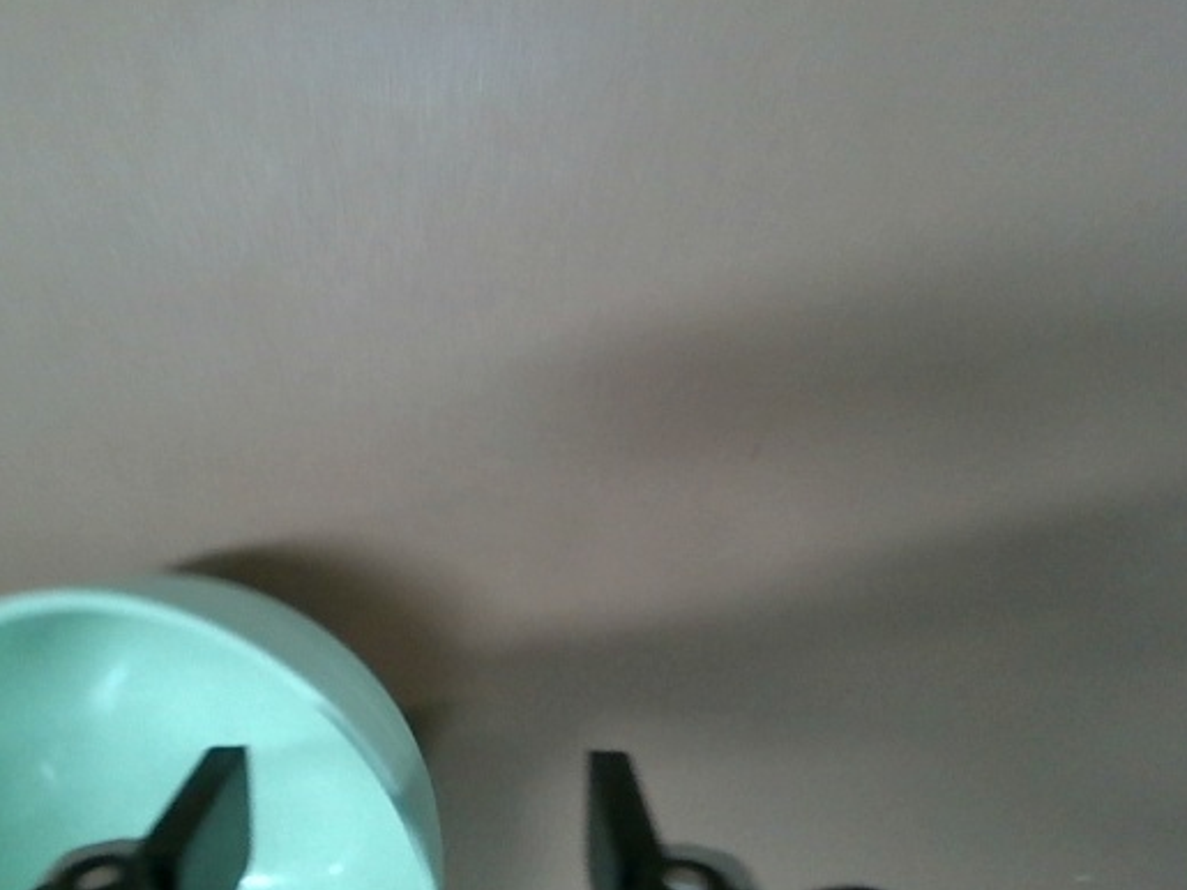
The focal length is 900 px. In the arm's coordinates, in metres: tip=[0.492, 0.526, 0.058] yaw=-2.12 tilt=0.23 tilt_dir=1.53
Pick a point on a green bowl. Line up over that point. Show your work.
Green bowl: pixel (40, 729)
Going straight down, the gripper lands at: (484, 660)
Error right in the image ≈ -0.104 m
Error up in the image ≈ -0.013 m
Image right, in the arm's axes = (cos(yaw), sin(yaw)) = (cos(-2.12), sin(-2.12)) = (-0.522, -0.853)
Image up, in the arm's axes = (-sin(yaw), cos(yaw)) = (0.853, -0.522)
Move = error right × image right + error up × image up = -0.104 × (-0.522, -0.853) + (-0.013) × (0.853, -0.522) = (0.043, 0.095) m
Target = tip + move = (0.492, 0.526) + (0.043, 0.095) = (0.535, 0.621) m
Distance to move = √(0.043² + 0.095²) = 0.104 m
Lined up before the move (within 0.02 m)? 0.104 ≥ 0.02, so no
